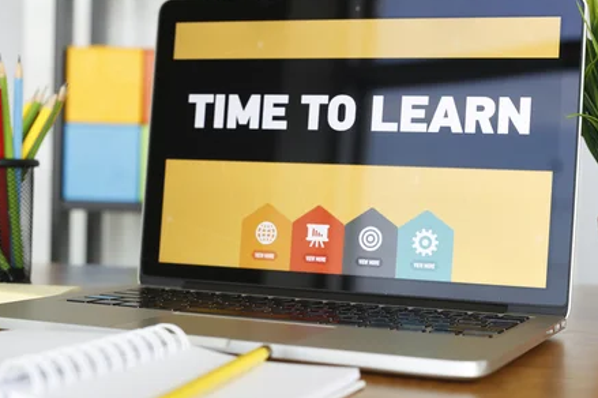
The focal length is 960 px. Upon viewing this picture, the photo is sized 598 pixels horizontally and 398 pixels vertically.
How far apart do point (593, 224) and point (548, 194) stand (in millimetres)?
1575

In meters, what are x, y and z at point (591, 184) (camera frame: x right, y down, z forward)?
(0.70, -0.03, 2.31)

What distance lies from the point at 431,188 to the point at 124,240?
1.73 metres

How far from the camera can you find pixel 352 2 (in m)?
0.98

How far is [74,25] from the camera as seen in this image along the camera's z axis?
2.44 meters

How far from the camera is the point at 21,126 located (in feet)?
3.54

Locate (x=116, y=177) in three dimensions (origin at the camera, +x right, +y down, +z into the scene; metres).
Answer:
(-0.42, -0.05, 2.23)

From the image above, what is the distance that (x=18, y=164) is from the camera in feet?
3.44

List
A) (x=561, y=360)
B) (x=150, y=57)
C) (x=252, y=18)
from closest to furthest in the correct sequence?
(x=561, y=360)
(x=252, y=18)
(x=150, y=57)

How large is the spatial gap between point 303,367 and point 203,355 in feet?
0.21

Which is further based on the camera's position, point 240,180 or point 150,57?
point 150,57

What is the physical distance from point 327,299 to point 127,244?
5.54 feet

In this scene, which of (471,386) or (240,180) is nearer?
(471,386)

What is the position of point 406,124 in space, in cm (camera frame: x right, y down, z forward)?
(10, -7, 94)

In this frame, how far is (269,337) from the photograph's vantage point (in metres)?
0.65

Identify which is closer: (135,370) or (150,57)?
(135,370)

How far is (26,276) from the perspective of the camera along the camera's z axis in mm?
1076

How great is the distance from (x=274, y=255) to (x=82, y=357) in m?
0.45

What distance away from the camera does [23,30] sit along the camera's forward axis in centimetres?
227

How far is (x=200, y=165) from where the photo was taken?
100 centimetres

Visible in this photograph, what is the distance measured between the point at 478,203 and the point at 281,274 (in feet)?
0.67

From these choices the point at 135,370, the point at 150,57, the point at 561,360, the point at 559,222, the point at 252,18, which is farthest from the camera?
the point at 150,57

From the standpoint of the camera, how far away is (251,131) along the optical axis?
3.26 feet
